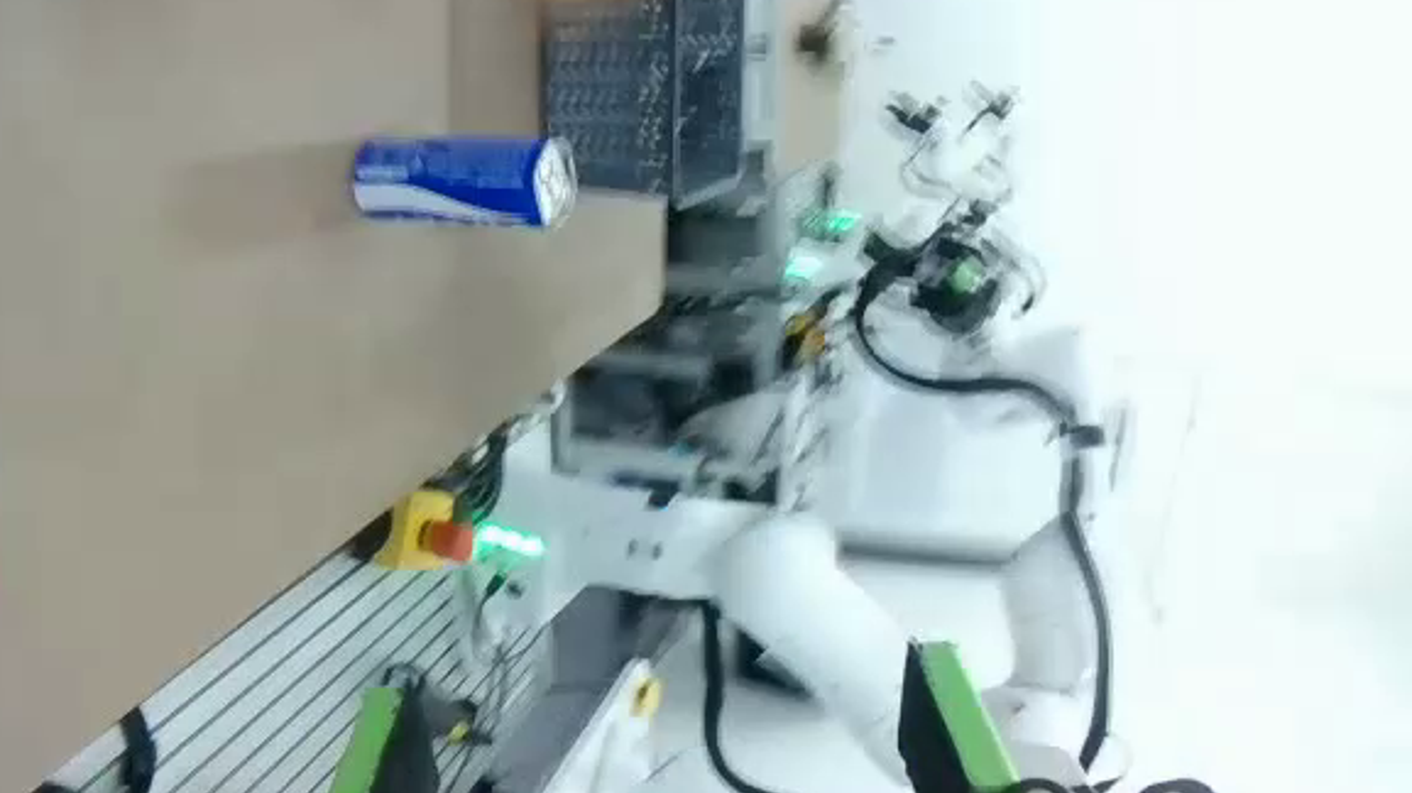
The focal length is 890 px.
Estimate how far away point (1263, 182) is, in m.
3.223
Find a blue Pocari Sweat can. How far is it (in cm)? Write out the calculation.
Pixel: (429, 179)
Endpoints: (464, 138), (464, 223)
Span in pixels = 223 − 138 = 85 px
True span ≈ 5.0 cm
Distance = focal length × true span / span in pixels = 890 × 5.0 / 85 = 52.4 cm
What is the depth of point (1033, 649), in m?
0.860
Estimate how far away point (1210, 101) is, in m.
3.194
